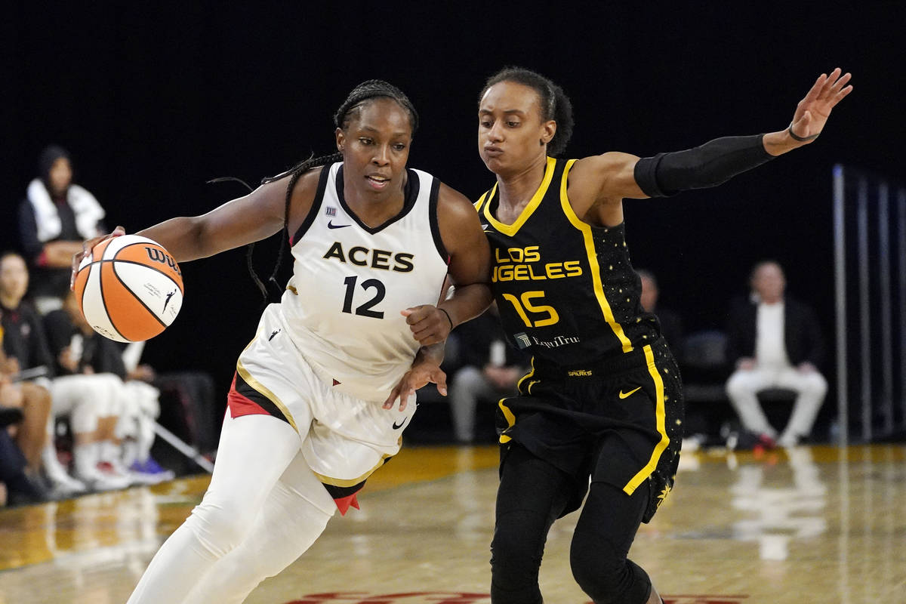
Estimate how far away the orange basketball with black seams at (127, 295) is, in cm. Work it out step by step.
Opposite edges: (72, 287), (183, 287)
Physical size: about 31.3 cm
Apparent size = 183 - 72 = 111 px
Focal length: about 2510 px
Distance = focal length * physical size / apparent size = 2510 * 31.3 / 111 = 707.8 cm
